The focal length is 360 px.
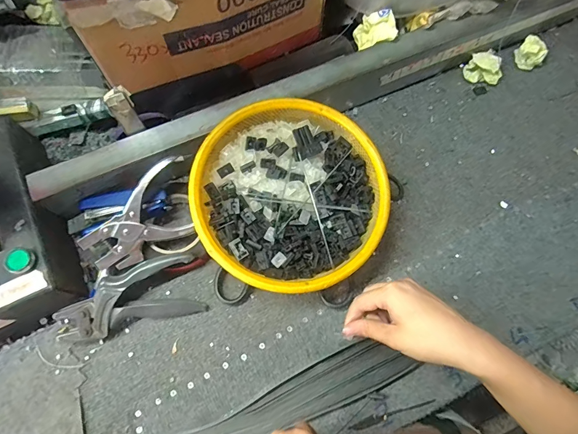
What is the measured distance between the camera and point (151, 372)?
17.71 inches

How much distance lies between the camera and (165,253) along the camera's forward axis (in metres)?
0.47

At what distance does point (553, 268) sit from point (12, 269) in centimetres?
67.0

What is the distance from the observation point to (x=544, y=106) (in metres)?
0.59

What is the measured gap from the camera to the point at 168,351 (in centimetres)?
45.8

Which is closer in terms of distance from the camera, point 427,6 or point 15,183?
point 15,183

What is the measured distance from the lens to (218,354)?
0.46 metres

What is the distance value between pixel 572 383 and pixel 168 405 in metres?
1.64

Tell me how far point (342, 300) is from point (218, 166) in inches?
9.34

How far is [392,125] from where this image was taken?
0.57 meters

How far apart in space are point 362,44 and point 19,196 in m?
0.51

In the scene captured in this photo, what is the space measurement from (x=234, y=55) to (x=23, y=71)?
290mm

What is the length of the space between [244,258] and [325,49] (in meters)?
0.35

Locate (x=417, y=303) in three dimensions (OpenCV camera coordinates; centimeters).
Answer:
(12.1, 8.1, 34.3)

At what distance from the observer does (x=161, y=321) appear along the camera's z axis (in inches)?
18.51

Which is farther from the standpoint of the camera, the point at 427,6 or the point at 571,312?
the point at 427,6

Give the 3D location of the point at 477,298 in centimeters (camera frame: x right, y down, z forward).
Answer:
(25.0, 10.8, 47.9)

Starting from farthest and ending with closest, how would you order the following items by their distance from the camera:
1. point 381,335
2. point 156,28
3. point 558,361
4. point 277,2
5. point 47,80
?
1. point 558,361
2. point 47,80
3. point 277,2
4. point 156,28
5. point 381,335

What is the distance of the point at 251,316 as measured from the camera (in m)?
0.47

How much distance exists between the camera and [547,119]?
1.922ft

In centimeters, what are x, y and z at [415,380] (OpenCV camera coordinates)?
(15.6, 20.2, 45.0)

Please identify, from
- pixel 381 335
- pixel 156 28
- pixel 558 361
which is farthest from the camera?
pixel 558 361

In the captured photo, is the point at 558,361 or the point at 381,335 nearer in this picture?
the point at 381,335
